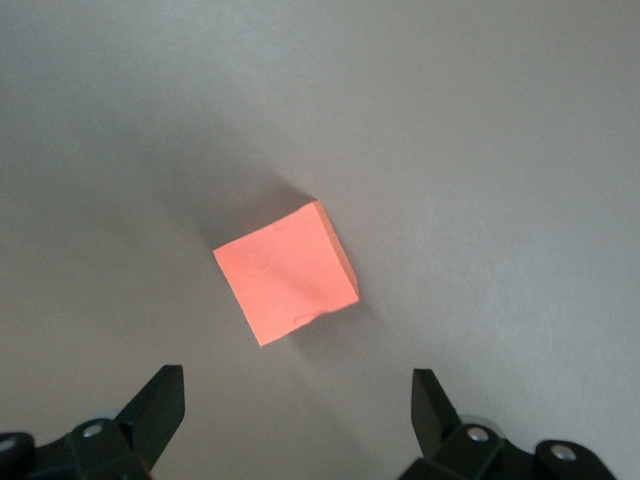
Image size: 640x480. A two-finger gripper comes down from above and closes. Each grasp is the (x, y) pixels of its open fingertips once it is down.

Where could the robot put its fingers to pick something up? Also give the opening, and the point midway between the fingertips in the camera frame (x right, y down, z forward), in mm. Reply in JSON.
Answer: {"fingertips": [[269, 193], [325, 331]], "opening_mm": 90, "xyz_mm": [-15, 12, 233]}

